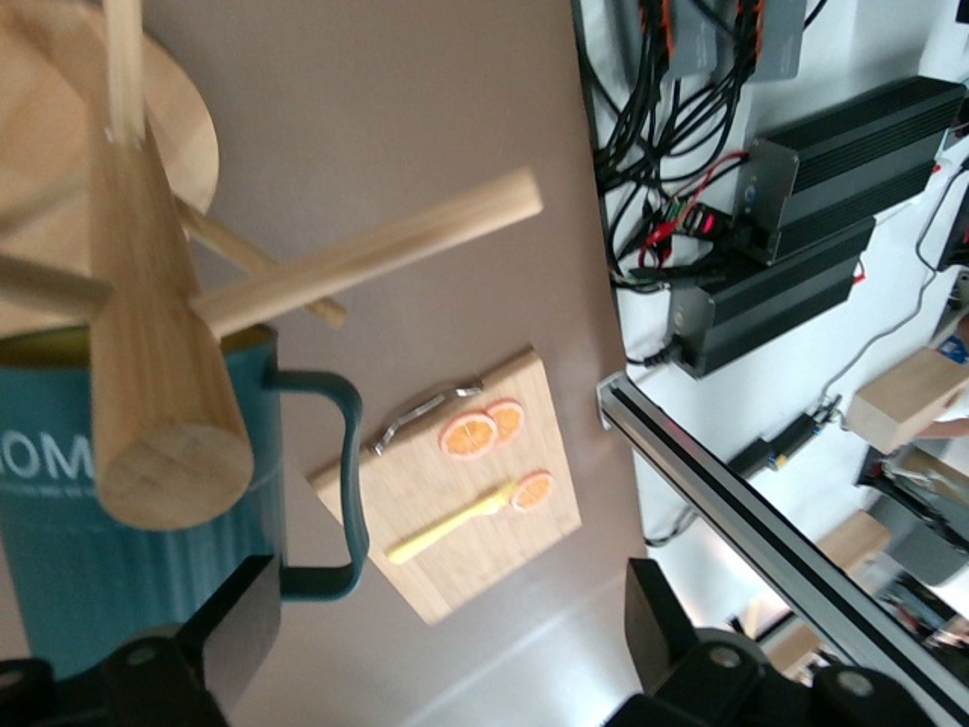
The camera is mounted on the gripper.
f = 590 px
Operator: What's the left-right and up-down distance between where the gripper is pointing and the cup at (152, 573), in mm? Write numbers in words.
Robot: eighty-one millimetres to the left, then eight millimetres up
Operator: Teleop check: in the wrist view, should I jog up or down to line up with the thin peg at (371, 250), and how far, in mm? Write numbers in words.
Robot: ninety-one millimetres up
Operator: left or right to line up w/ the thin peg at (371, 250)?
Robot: left
